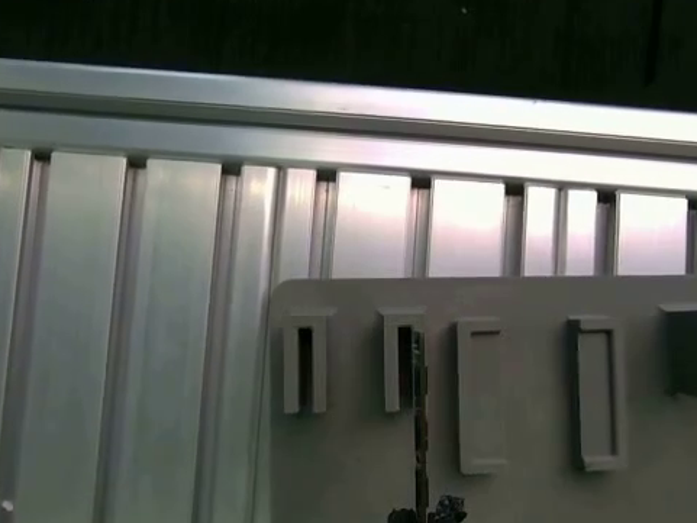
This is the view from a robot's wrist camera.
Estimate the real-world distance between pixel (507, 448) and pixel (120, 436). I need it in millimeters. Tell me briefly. Roughly 155 mm in a straight line.
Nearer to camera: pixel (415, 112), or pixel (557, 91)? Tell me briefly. Pixel (415, 112).
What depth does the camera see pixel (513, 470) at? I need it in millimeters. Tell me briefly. Looks like 220 mm.
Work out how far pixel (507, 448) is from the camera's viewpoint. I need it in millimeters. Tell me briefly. 221 mm from the camera.
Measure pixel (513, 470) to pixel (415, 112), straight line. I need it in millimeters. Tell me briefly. They're about 151 mm apart.
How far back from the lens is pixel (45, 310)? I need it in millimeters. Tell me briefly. Looks like 237 mm.
